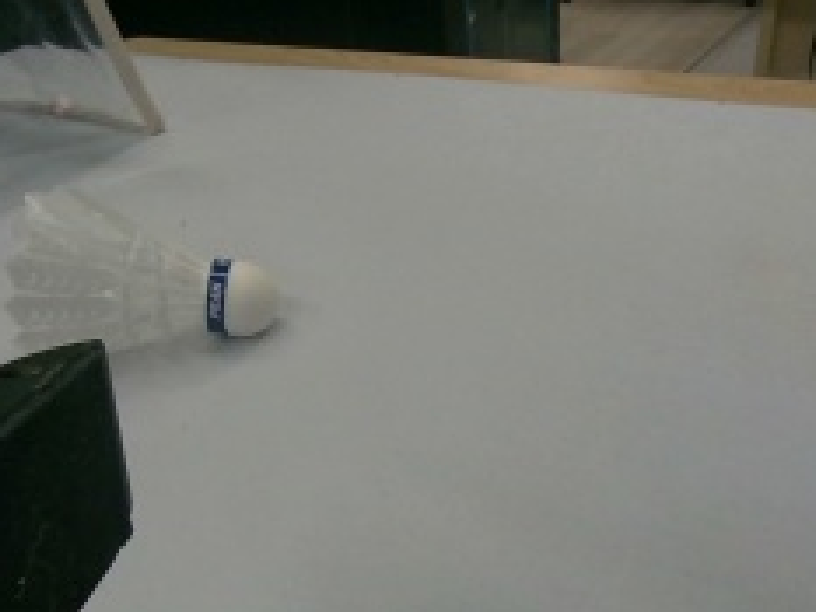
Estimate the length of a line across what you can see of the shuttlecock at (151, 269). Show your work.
Real size ≈ 8.8 cm
Opposite edges: (8, 269), (264, 269)
Apparent size = 264 - 8 = 256 px
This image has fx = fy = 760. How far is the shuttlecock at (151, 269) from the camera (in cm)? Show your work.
Depth = focal length × real size / apparent size = 760 × 8.8 / 256 = 26.1 cm
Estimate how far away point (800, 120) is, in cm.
35.6
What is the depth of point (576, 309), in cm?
25.7
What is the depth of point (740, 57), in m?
2.333
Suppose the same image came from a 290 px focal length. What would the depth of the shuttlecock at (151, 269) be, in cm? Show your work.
Depth = focal length × real size / apparent size = 290 × 8.8 / 256 = 10.0 cm
